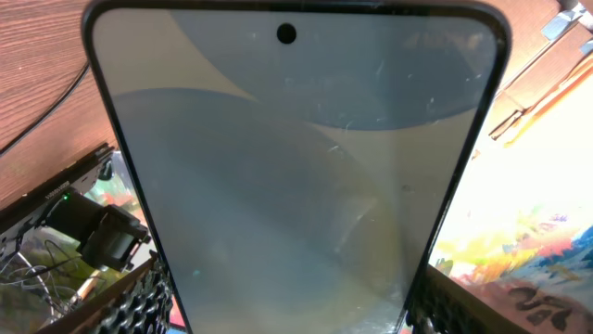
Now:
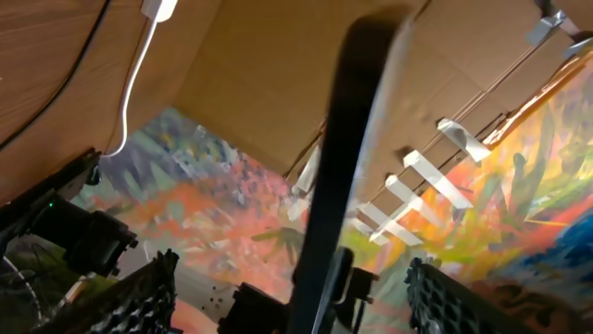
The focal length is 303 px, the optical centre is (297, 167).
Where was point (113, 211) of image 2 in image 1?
[125, 207]
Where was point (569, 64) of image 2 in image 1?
[588, 60]
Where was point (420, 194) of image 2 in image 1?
hidden
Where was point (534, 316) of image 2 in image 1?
[549, 319]
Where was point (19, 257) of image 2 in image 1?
[33, 254]
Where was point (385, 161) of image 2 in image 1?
hidden
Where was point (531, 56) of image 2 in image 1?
[548, 51]
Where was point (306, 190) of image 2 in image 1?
hidden
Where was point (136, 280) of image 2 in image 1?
on the gripper
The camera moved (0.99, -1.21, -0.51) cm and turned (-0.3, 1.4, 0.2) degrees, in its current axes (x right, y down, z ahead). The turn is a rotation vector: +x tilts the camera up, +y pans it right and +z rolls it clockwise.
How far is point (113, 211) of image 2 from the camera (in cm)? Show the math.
Match in image 1: (125, 207)
Lens distortion: small
With the camera's turn undone = (125, 207) rotated by (0.3, -1.4, -0.2) degrees = (115, 207)
Shift in y = 207 − 211 = -4 px, too small to triangulate
Estimated depth ≈ 119.7 cm
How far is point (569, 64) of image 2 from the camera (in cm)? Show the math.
Match in image 1: (588, 60)
Lens distortion: small
With the camera's turn undone = (588, 60) rotated by (0.3, -1.4, -0.2) degrees = (574, 60)
Shift in x = 574 − 569 = 5 px, too small to triangulate
Estimated depth ≈ 76.8 cm
